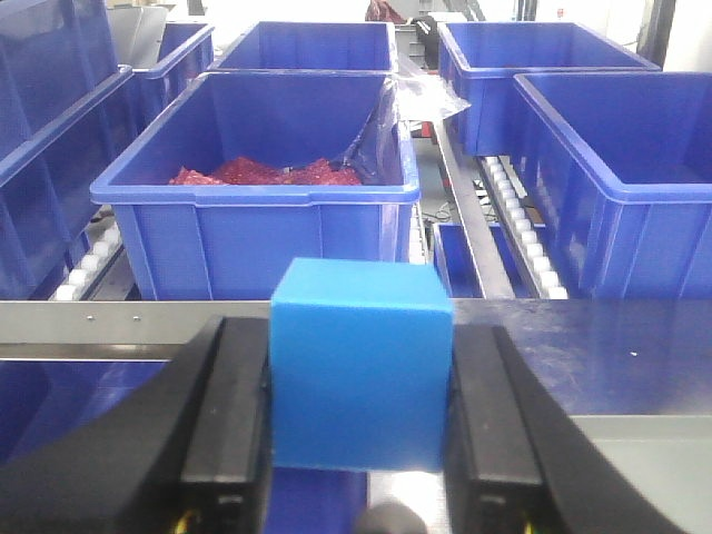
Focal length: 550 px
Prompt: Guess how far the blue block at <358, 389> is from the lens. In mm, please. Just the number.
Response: 104

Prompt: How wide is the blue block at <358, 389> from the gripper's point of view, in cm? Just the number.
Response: 3.4

